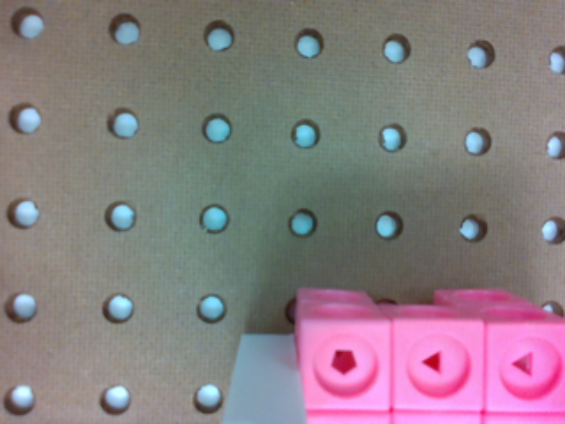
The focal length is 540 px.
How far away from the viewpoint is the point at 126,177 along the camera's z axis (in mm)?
149

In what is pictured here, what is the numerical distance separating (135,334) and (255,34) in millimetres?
90

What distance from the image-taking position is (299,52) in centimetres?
15.5

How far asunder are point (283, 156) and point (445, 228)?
5.2 cm

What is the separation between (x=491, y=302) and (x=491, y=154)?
4.5 centimetres

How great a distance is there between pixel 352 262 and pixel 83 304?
0.076m

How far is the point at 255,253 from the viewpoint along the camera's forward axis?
0.154 m

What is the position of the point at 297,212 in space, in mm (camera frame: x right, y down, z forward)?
(4, 1, 155)

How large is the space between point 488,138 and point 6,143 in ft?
0.442

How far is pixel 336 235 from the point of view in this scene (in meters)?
0.156

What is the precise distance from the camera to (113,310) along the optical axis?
15.1 cm

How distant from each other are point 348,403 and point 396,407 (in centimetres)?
1.1

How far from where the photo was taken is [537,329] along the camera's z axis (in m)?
0.122

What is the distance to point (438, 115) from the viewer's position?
15.8cm

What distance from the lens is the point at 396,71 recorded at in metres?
0.156

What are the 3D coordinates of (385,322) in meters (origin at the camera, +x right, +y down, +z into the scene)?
(0.023, 0.025, 0.121)

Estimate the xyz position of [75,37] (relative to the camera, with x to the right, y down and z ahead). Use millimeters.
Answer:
(-56, -47, 147)

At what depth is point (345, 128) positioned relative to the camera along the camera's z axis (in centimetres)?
15.5
